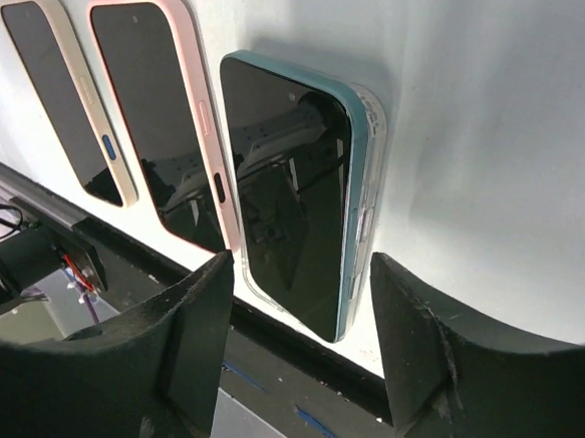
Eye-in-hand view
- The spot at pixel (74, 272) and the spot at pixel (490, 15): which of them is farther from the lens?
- Farther: the spot at pixel (74, 272)
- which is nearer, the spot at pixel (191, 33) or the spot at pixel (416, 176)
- The spot at pixel (416, 176).
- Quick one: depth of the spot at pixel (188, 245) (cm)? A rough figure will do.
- Close to 30 centimeters.
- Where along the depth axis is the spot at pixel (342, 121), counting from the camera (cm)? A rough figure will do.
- Estimated at 13 centimeters.
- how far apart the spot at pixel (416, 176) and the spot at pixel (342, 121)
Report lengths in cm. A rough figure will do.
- roughly 4 centimeters
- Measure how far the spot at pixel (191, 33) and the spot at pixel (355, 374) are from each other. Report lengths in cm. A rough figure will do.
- Looks like 22 centimeters.
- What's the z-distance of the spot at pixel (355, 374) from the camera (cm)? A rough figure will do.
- Depth: 26 centimeters.
